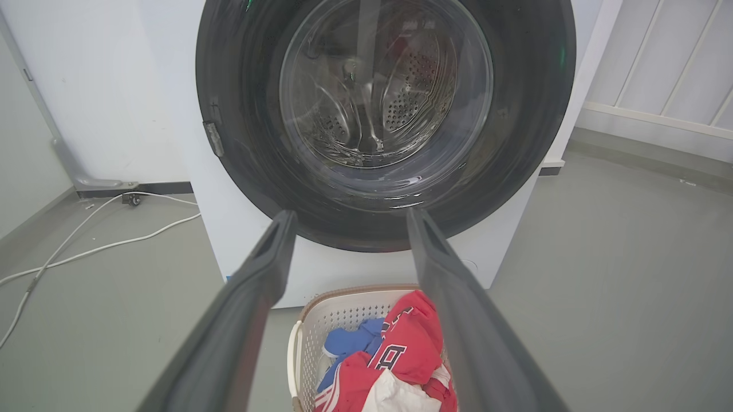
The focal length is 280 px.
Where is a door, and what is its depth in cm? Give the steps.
Location: (240, 114)
Edge pixels: (203, 126), (559, 126)
Size in the image = 559 - 203 = 356 px
Physical size ≈ 48.6 cm
Depth = focal length * physical size / size in the image = 280 * 48.6 / 356 = 38.2 cm
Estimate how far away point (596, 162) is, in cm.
139.7
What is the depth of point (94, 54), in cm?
79.5
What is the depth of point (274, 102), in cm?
39.3
